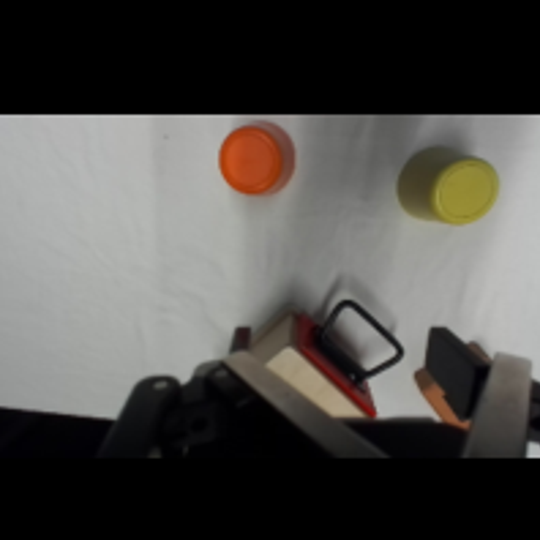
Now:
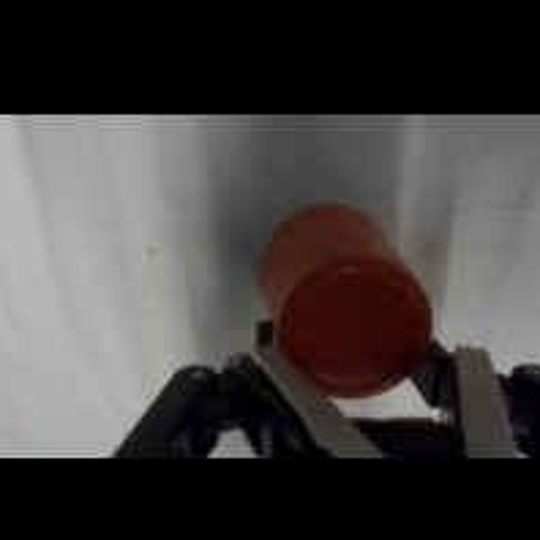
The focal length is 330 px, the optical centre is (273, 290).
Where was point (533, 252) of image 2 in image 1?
[359, 162]
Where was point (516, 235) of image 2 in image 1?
[351, 151]
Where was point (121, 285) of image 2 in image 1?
[149, 153]
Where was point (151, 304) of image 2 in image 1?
[163, 166]
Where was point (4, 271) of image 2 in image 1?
[89, 138]
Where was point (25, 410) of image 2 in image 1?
[88, 222]
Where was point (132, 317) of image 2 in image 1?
[152, 173]
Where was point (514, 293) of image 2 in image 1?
[350, 184]
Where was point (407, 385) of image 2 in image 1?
[294, 233]
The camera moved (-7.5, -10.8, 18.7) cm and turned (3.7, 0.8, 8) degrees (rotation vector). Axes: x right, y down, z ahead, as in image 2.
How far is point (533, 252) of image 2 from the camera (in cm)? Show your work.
Same point in image 1: (359, 162)
Lens distortion: small
Corrected for the turn = (359, 162) rotated by (-3.7, -0.8, -8) degrees = (335, 176)
Parallax in x = 335 − 533 = -198 px
Pixels from centre = 335 − 273 = 62 px
Depth = (focal length × move right − pixels from centre × move ahead) ÷ parallax = (330 × (-7.5) − 62 × 18.7) ÷ (-198) = (-2475 − 1159.4) ÷ (-198) = -3634.4 ÷ (-198) = 18.4 cm
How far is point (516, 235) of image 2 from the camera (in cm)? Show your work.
Same point in image 1: (351, 151)
Lens distortion: small
Corrected for the turn = (351, 151) rotated by (-3.7, -0.8, -8) degrees = (326, 167)
Parallax in x = 326 − 516 = -190 px
Pixels from centre = 326 − 273 = 53 px
Depth = (focal length × move right − pixels from centre × move ahead) ÷ parallax = (330 × (-7.5) − 53 × 18.7) ÷ (-190) = (-2475 − 991.1) ÷ (-190) = -3466.1 ÷ (-190) = 18.2 cm
